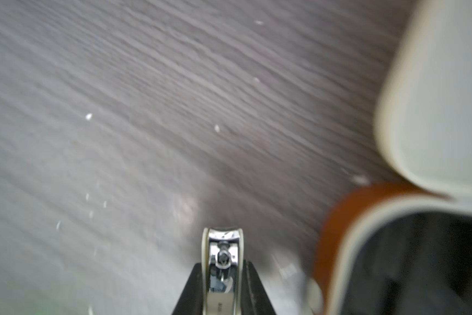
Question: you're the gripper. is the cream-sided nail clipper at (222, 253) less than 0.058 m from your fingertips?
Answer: yes

